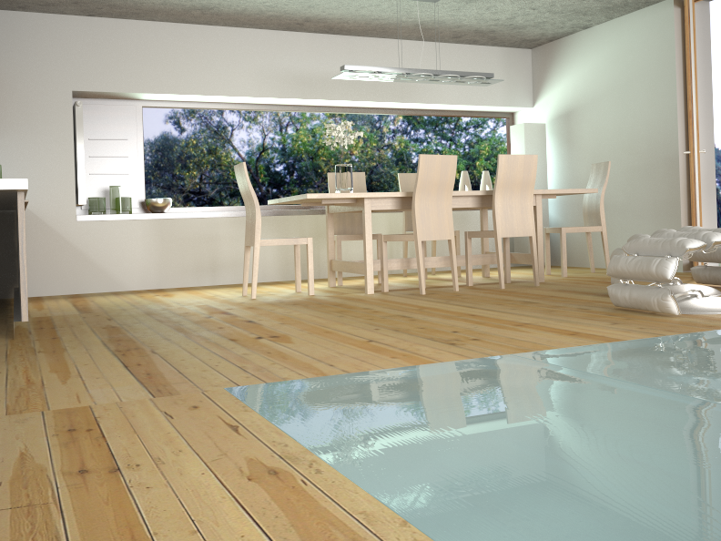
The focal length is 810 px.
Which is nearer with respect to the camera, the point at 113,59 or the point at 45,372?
the point at 45,372

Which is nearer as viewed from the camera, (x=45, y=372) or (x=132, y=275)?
(x=45, y=372)

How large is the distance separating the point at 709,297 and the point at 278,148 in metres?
5.06

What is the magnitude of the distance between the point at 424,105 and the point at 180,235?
9.66ft

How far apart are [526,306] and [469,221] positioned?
400 cm

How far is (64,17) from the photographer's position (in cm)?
706

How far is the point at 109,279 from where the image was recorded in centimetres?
731

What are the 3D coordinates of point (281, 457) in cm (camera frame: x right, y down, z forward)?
(-18, 42, 185)

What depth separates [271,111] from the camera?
8.26 meters

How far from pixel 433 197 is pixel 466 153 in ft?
11.1

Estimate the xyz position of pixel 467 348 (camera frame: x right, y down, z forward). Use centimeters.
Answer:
(44, 32, 330)

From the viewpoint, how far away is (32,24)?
6970 mm

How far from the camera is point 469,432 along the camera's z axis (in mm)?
1995

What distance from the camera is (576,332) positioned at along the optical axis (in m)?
3.61

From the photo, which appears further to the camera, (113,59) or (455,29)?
(455,29)

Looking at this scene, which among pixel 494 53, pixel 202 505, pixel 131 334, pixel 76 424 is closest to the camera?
pixel 202 505

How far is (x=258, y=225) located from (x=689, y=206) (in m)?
3.85

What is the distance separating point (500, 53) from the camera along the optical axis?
8.79 m

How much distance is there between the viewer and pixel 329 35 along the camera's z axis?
8.01 metres

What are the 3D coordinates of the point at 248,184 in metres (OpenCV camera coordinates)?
(-0.83, -0.64, 5.99)

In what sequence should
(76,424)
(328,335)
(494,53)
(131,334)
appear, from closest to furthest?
(76,424) → (328,335) → (131,334) → (494,53)

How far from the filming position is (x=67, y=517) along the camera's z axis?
1530mm

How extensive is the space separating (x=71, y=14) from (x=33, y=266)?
222 centimetres
